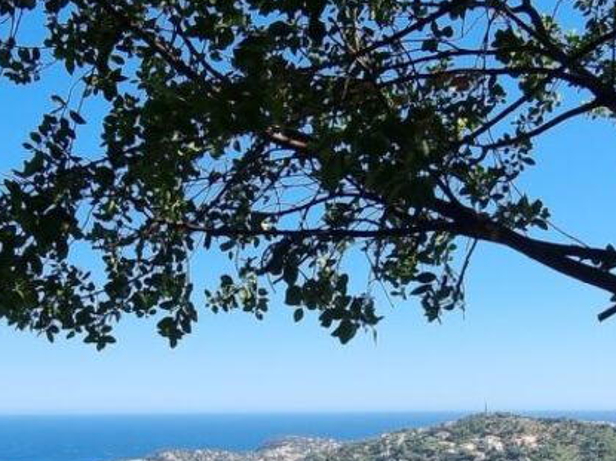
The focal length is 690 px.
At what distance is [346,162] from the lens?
1916mm

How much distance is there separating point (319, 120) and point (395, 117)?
83cm

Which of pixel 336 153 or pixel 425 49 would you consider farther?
pixel 425 49

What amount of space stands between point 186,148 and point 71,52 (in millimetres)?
650

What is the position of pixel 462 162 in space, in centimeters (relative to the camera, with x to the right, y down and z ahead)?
(69, -30, 315)

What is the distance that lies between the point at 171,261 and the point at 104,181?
837 millimetres

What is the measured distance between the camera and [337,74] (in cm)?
281

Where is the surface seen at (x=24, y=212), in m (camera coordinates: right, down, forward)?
(-1.02, -0.06, 2.47)

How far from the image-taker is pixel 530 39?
4261 mm

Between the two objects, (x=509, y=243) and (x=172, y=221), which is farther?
(x=172, y=221)

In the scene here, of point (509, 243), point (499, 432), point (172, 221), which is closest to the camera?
point (509, 243)

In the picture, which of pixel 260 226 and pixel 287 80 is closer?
pixel 287 80

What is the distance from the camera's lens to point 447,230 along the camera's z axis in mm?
2908

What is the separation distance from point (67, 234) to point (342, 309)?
1.18m

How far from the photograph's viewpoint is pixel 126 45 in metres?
3.17

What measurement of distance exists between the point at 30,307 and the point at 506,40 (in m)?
2.36

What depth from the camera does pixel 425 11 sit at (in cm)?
332

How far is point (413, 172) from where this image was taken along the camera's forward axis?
73.1 inches

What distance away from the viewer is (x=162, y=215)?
3.71 meters

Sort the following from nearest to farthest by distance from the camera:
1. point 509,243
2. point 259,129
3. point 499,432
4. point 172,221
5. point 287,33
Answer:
point 259,129
point 287,33
point 509,243
point 172,221
point 499,432

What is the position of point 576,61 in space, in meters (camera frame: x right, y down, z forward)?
(1.21, -0.76, 3.22)

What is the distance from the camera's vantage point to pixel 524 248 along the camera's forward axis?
8.91 ft

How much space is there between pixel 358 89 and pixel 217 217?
119cm
